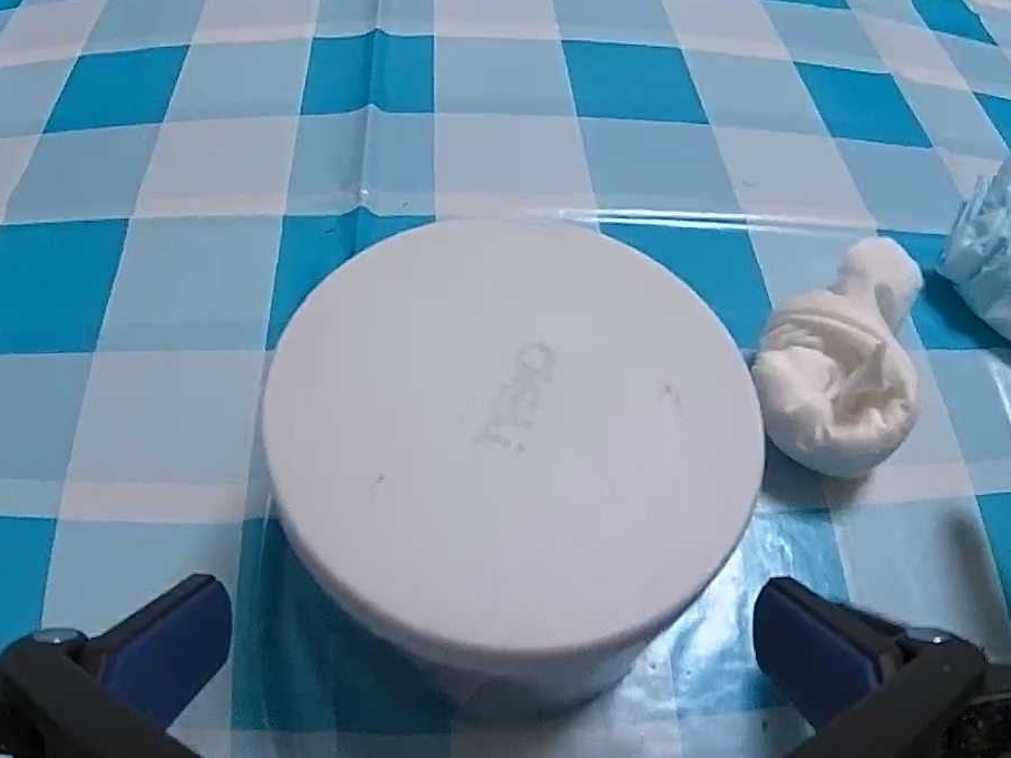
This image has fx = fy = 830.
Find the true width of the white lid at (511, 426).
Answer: Best guess: 0.097 meters.
